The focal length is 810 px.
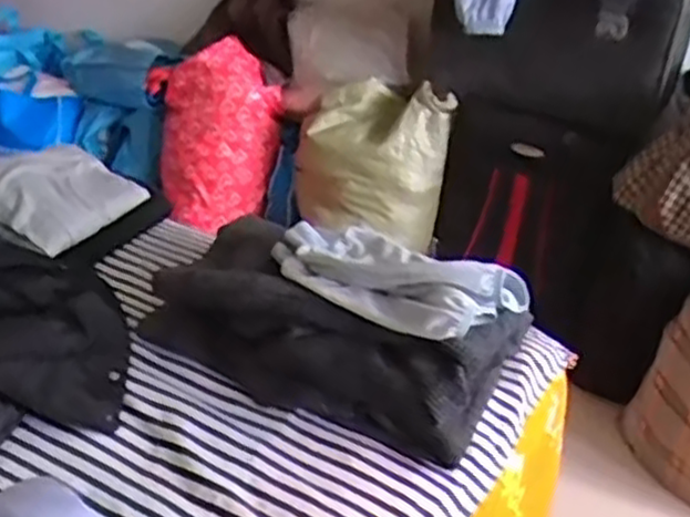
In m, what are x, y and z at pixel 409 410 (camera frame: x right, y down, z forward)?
(0.063, 0.148, 0.788)

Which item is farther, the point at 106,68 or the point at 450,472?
the point at 106,68

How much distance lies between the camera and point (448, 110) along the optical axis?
1705mm

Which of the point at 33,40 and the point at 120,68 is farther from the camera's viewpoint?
the point at 33,40

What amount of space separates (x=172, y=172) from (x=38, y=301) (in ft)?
3.794

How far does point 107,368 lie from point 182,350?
86 millimetres

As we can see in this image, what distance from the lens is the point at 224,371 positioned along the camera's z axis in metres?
0.906

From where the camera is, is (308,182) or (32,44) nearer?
(308,182)

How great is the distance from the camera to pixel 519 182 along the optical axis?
1.712 meters

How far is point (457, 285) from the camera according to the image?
0.797 m

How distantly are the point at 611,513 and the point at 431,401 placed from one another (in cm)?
89.7

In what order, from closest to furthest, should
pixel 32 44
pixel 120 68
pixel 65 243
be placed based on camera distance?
pixel 65 243 → pixel 120 68 → pixel 32 44

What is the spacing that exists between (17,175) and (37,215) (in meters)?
0.066

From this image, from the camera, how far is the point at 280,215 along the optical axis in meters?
1.957

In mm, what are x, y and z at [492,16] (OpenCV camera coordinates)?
(277, -456, 1530)

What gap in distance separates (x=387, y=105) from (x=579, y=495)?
87.9cm

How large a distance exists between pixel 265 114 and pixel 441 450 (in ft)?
4.029

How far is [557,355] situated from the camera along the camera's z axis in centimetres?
103.3

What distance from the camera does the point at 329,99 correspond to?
1773 millimetres

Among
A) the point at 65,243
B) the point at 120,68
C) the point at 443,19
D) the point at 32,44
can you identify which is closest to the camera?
the point at 65,243

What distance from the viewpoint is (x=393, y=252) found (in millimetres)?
919

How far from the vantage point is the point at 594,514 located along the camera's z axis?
148.9 centimetres

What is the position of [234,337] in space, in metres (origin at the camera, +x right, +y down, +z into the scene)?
(-0.123, 0.088, 0.901)
